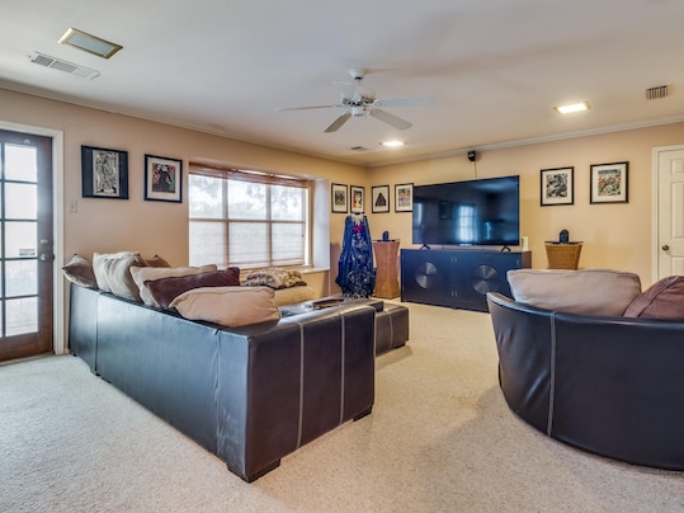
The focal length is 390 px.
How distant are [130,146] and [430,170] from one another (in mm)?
4190

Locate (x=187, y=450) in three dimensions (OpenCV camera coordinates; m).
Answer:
(-0.75, 0.95, 1.95)

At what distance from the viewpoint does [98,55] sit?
8.81ft

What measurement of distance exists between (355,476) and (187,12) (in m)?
2.54

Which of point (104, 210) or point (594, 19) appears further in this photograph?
point (104, 210)

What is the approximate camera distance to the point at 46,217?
356 cm

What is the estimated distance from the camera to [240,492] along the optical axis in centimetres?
162

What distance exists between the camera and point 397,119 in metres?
3.12

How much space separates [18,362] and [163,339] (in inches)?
86.2

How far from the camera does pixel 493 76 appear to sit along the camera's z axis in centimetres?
303

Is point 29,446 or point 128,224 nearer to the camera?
point 29,446

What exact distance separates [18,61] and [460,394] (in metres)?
3.85

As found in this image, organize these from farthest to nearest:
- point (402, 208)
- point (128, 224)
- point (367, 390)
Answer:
1. point (402, 208)
2. point (128, 224)
3. point (367, 390)

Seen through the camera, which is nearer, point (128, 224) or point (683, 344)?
point (683, 344)

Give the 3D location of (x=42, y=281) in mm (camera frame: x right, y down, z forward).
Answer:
(-2659, 217, 3569)

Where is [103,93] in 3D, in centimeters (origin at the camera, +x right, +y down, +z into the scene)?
(-207, -142, 344)

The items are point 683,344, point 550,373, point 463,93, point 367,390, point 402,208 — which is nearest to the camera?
point 683,344

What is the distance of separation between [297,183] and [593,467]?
522cm

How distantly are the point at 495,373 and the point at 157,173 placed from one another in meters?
3.82

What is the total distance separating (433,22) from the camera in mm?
2243

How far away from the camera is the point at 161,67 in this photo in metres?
2.91

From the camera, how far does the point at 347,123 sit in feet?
14.1

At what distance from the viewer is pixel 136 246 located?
4.10 m
